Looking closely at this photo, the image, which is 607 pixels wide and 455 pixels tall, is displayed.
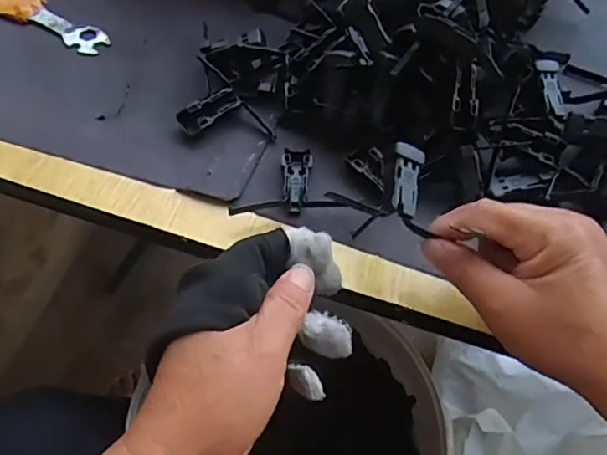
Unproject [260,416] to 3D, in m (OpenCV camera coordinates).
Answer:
(-0.019, 0.082, 0.235)

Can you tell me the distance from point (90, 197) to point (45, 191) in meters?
0.030

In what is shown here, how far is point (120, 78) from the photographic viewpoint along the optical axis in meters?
0.414

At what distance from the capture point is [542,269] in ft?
0.824

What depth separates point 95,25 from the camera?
443mm

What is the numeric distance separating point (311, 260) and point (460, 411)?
1.560 feet

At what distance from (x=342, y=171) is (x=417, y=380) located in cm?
26.4

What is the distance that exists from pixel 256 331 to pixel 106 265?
65.8 centimetres

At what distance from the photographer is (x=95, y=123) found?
38.9 cm

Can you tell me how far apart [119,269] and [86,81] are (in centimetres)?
48.1

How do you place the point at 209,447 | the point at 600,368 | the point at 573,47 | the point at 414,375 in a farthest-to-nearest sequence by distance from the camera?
the point at 414,375 → the point at 573,47 → the point at 600,368 → the point at 209,447

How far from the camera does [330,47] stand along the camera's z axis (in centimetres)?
37.8

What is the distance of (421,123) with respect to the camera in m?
0.359

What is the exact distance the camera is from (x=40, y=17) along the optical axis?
1.458 ft

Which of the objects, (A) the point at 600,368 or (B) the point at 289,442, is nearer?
(A) the point at 600,368

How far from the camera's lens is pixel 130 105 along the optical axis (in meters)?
0.399

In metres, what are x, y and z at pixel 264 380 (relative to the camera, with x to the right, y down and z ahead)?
(-0.017, 0.067, 0.236)

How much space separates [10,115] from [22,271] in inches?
16.88

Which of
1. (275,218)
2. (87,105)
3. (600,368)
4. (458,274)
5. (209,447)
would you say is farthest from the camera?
(87,105)

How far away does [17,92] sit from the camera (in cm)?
40.4

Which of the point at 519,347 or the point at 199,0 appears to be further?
the point at 199,0

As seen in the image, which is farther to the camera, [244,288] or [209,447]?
[244,288]

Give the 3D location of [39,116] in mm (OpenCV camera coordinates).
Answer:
(-193, -81, 391)
